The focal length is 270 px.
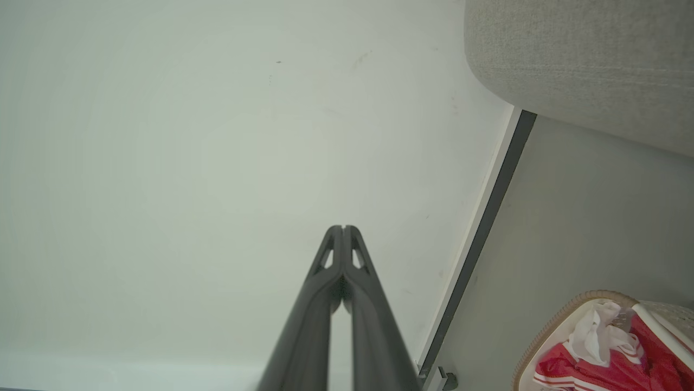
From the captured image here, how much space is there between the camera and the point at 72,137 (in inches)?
22.21

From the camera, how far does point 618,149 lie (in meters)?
0.439

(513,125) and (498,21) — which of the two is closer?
(498,21)

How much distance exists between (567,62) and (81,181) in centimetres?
90.9

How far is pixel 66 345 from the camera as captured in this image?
2.932 feet

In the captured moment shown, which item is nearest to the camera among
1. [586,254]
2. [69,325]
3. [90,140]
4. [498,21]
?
[498,21]

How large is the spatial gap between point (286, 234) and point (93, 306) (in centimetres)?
68.3

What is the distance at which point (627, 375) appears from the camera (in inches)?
12.16

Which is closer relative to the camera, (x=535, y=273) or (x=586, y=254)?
(x=586, y=254)

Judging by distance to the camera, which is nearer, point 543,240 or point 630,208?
point 630,208

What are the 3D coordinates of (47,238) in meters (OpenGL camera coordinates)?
(-0.805, -0.060, -0.677)

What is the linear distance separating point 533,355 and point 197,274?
0.833 m

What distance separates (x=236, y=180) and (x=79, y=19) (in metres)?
0.411

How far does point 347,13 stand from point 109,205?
71.4 centimetres

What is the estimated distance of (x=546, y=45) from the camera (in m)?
0.206

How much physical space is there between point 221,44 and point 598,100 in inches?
23.44

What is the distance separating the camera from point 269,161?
0.634 meters

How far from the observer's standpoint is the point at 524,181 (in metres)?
0.658

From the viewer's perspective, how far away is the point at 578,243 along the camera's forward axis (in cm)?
50.8

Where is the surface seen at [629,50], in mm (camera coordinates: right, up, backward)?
(170, 100, -147)

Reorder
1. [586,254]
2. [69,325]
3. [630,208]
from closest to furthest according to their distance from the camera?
[630,208]
[586,254]
[69,325]

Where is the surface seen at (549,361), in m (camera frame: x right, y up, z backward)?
(0.328, -0.234, -0.413)

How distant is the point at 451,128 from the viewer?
0.628 meters
